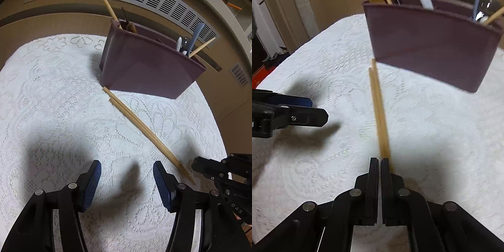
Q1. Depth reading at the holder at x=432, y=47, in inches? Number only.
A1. 6

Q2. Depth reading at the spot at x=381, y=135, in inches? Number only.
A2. 7

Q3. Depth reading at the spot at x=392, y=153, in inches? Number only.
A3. 6

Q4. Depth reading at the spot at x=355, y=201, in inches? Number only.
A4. 3

